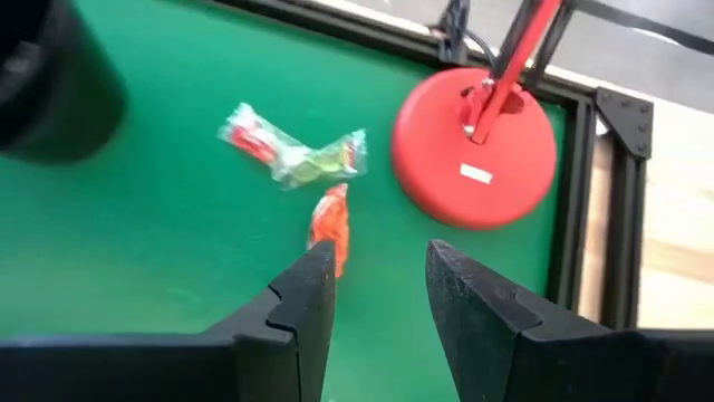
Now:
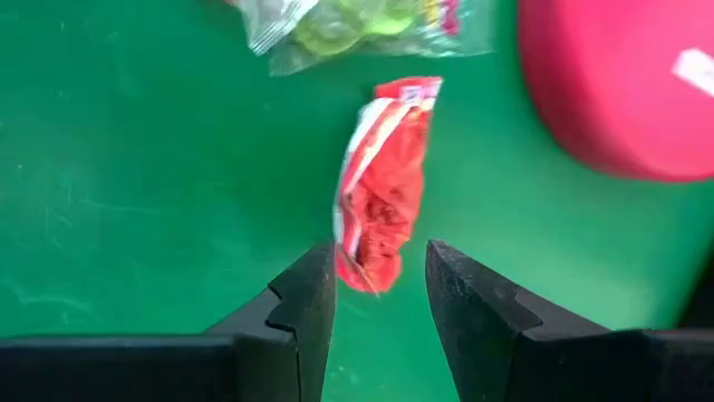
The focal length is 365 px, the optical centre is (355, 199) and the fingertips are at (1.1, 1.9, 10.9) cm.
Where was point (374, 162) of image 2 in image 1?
[322, 218]
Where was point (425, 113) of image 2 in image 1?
[343, 198]
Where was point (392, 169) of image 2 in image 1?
[331, 221]
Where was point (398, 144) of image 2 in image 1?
[332, 210]
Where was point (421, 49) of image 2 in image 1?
[343, 175]
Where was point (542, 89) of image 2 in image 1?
[407, 184]
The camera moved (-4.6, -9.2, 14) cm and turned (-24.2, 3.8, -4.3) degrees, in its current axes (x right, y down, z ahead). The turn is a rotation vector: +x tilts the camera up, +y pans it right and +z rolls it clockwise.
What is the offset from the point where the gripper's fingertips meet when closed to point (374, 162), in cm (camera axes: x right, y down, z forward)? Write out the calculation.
Same point in image 1: (322, 218)
Lens distortion: small
With the camera's turn undone = (322, 218) rotated by (24.2, -3.8, 4.3) degrees = (298, 53)
Shift in y = 53 - 162 = -109 px
Pixels from centre = 53 - 199 = -146 px
Depth = (focal length × move down - pixels from centre × move ahead) / shift = (365 × (-9.2) - (-146) × 14) / (-109) = (-3358 - (-2044)) / (-109) = -1314 / (-109) = 12.1 cm
Right of the camera = (x - centre x) × depth / focal length = (374 - 355) × 12.1 / 365 = 0.6 cm
Down from the camera = (y - centre y) × depth / focal length = (162 - 199) × 12.1 / 365 = -1.2 cm
Offset = (right, down, depth) - fingertips = (0.6, -1.2, 12.1) - (1.1, 1.9, 10.9) = (-0.5, -3.1, 1.2) cm
Would the fingertips close on that exact spot? no
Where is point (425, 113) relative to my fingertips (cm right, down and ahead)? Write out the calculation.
Same point in image 1: (343, 198)
Lens distortion: small
With the camera's turn undone = (343, 198) rotated by (24.2, -3.8, 4.3) degrees = (322, 31)
Shift in x = 322 - 425 = -103 px
Pixels from centre = 322 - 355 = -33 px
Depth = (focal length × move right - pixels from centre × move ahead) / shift = (365 × (-4.6) - (-33) × 14) / (-103) = (-1679 - (-462)) / (-103) = -1217 / (-103) = 11.8 cm
Right of the camera = (x - centre x) × depth / focal length = (425 - 355) × 11.8 / 365 = 2.3 cm
Down from the camera = (y - centre y) × depth / focal length = (113 - 199) × 11.8 / 365 = -2.8 cm
Offset = (right, down, depth) - fingertips = (2.3, -2.8, 11.8) - (1.1, 1.9, 10.9) = (1.2, -4.7, 0.9) cm
Would the fingertips close on that exact spot? no
